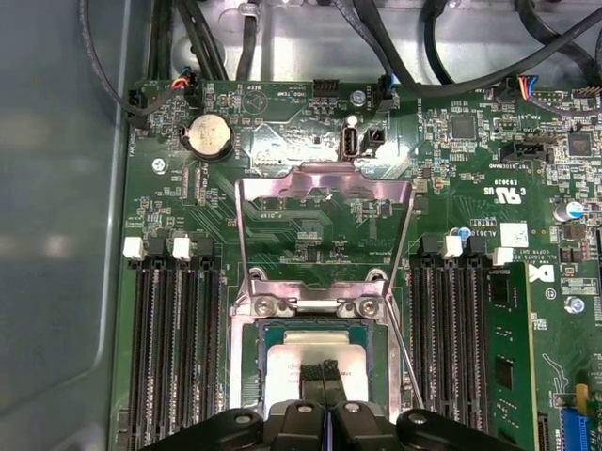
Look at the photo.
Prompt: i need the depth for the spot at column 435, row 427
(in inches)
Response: 4 inches

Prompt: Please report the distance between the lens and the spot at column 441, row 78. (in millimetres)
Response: 191 millimetres

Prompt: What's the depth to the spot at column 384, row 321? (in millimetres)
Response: 167 millimetres

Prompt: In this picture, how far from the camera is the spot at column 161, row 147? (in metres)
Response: 0.18 metres

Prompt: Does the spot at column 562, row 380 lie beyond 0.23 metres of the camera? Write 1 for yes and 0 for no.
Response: 0

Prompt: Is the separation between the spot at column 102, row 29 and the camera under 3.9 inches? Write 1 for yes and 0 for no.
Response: 0

